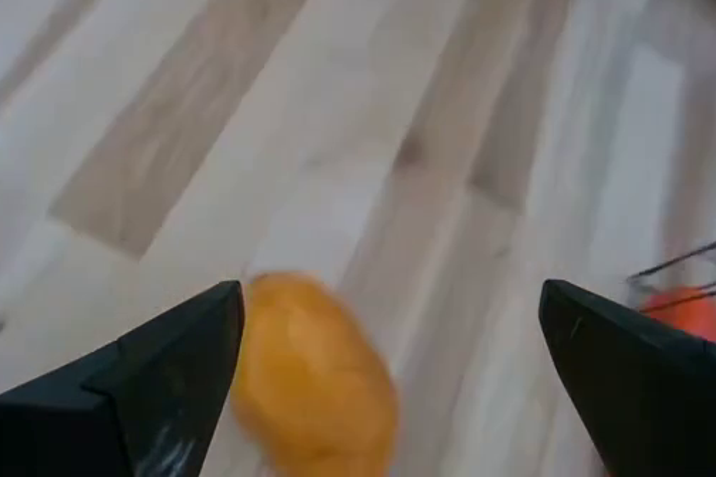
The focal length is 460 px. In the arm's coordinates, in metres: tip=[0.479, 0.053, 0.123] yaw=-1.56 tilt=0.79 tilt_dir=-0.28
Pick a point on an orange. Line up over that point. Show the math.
Orange: at (313, 378)
Where the gripper would land: (329, 339)
Gap right in the picture ≈ -0.006 m
Gap up in the picture ≈ -0.013 m
Picture right, in the arm's axes = (cos(yaw), sin(yaw)) = (cos(-1.56), sin(-1.56)) = (0.011, -1.000)
Picture up, in the arm's axes = (-sin(yaw), cos(yaw)) = (1.000, 0.011)
Move = gap right × picture right + gap up × picture up = -0.006 × (0.011, -1.000) + (-0.013) × (1.000, 0.011) = (-0.013, 0.006) m
New position = tip + move = (0.479, 0.053) + (-0.013, 0.006) = (0.466, 0.059) m
Length of the move = √((-0.013)² + 0.006²) = 0.014 m
Already lined up (within 0.02 m)? 0.014 < 0.02, so yes
